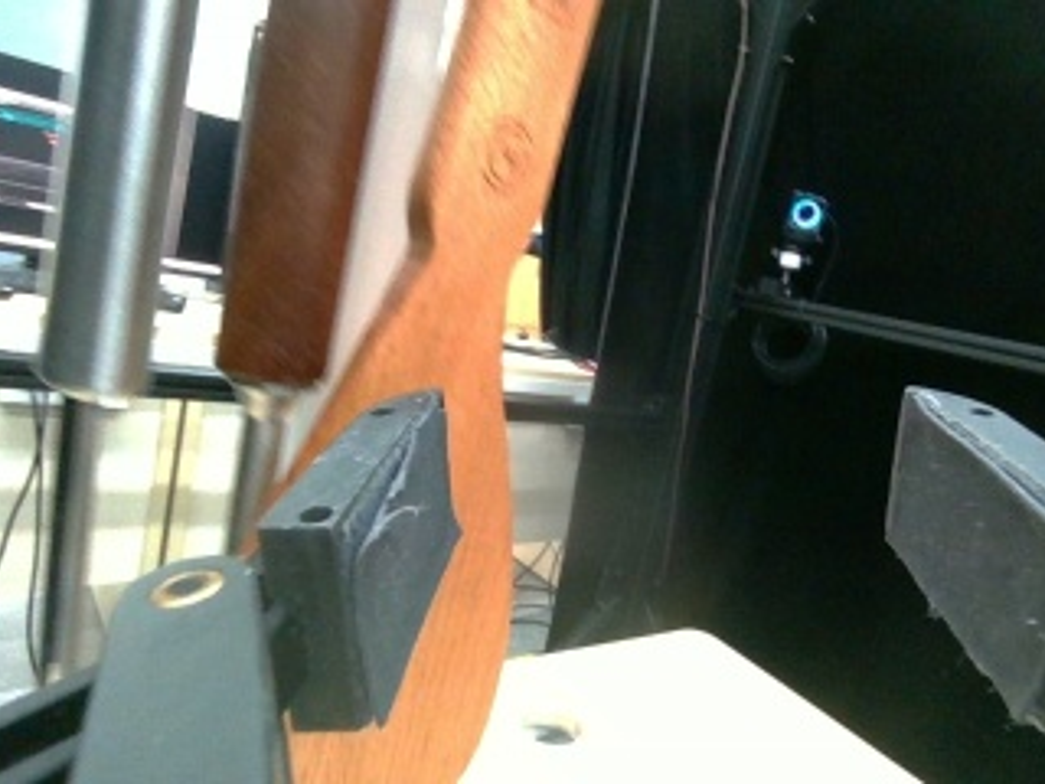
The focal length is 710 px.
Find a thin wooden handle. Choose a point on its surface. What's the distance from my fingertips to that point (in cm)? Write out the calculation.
Where the fingertips would meet: at (668, 432), depth ≈ 11.2 cm
Thin wooden handle: at (324, 34), depth ≈ 9.8 cm
Forward = object depth − fingertip depth = 9.8 − 11.2 = -1.4 cm
Right of the fingertips ≈ -4.9 cm
Down from the fingertips ≈ -5.6 cm
Distance = √(forward² + right² + down²) = √((-1.4)² + (-4.9)² + (-5.6)²) = 7.6 cm
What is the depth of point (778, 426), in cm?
147.0
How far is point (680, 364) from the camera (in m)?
1.48
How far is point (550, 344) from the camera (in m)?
2.14
